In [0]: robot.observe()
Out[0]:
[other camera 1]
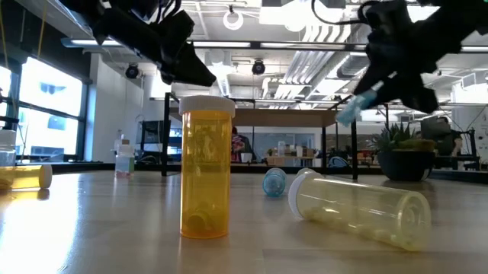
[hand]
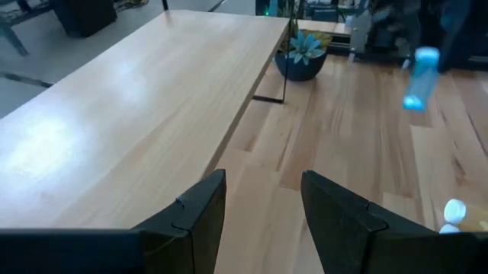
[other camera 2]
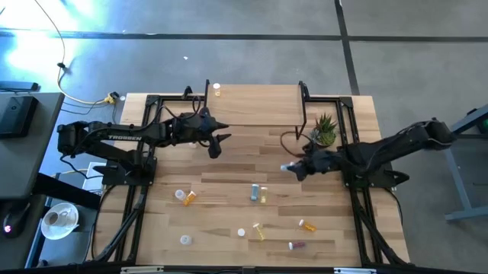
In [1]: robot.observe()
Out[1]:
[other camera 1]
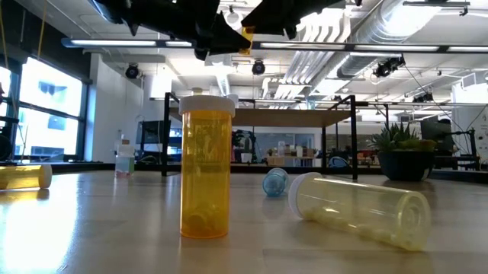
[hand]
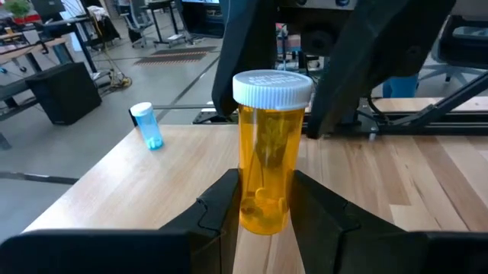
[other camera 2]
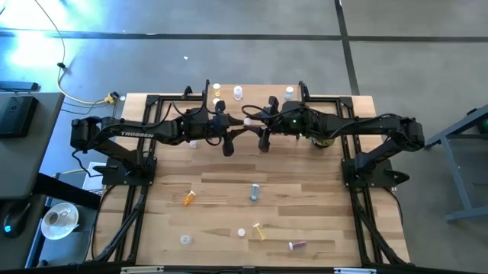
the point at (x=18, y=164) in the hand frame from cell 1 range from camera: 2274 mm
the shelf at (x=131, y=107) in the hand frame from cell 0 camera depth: 216 mm
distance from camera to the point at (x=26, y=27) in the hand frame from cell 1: 3133 mm
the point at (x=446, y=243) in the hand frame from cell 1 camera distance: 36 mm
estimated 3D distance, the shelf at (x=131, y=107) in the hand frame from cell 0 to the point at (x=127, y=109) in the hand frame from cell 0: 3 mm
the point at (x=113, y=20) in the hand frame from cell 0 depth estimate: 3109 mm
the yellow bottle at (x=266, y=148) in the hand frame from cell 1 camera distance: 87 mm
